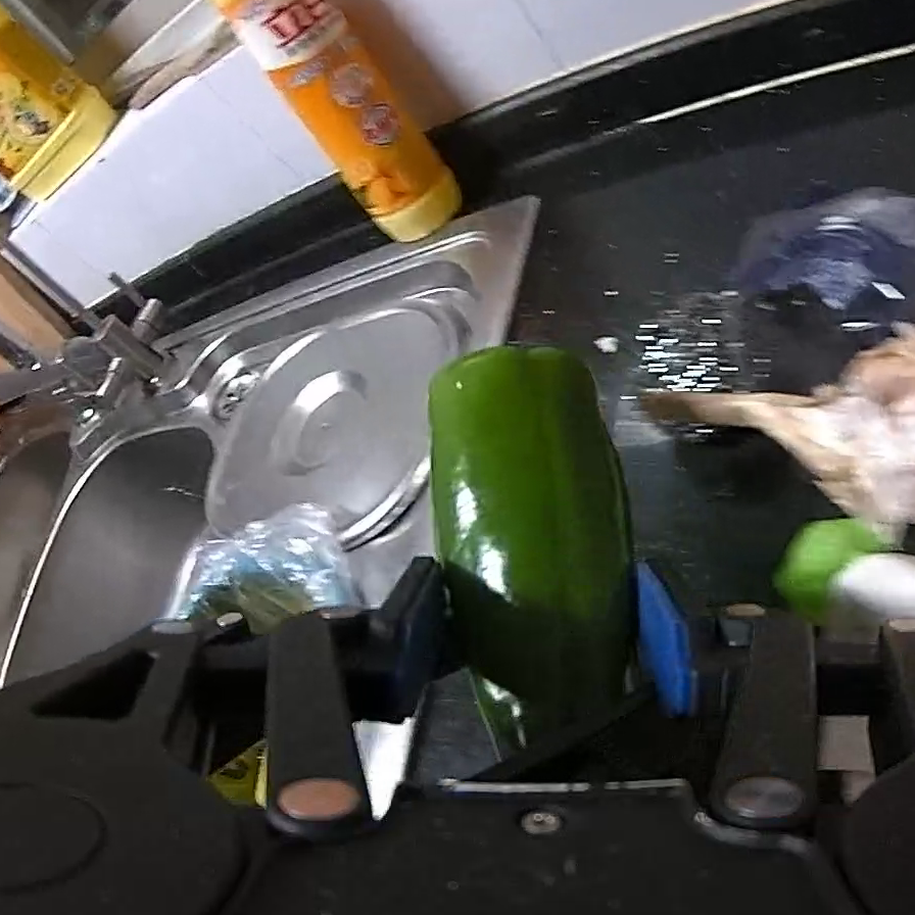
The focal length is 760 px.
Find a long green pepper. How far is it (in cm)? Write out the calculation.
Location: (531, 517)
Opposite edges: (435, 541), (630, 523)
Apparent size = √((630 - 435)² + (541 - 523)²) = 196 px
Actual size ≈ 3.9 cm
Distance from the camera = focal length · actual size / apparent size = 760 · 3.9 / 196 = 15.1 cm
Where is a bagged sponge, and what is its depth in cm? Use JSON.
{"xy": [266, 578], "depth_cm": 39.3}
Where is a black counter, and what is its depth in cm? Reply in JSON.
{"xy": [715, 210], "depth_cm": 35.6}
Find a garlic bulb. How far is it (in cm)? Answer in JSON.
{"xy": [899, 425], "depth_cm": 18.2}
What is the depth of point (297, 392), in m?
0.481
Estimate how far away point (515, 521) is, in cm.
14.2
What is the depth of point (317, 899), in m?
0.044
